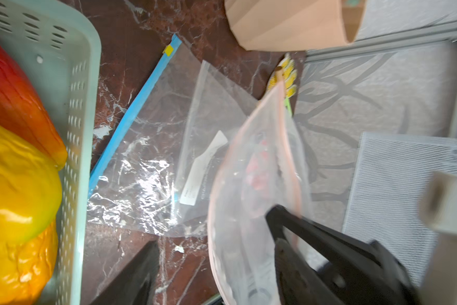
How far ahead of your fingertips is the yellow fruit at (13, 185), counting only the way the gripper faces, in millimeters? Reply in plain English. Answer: Ignoring sideways offset, the yellow fruit at (13, 185) is ahead of the fingertips along the approach axis by 26 millimeters.
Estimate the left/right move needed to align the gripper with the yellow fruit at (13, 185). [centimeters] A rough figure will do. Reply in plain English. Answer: Lining my fingers up with the yellow fruit at (13, 185) takes a sideways move of 13 centimeters to the left.
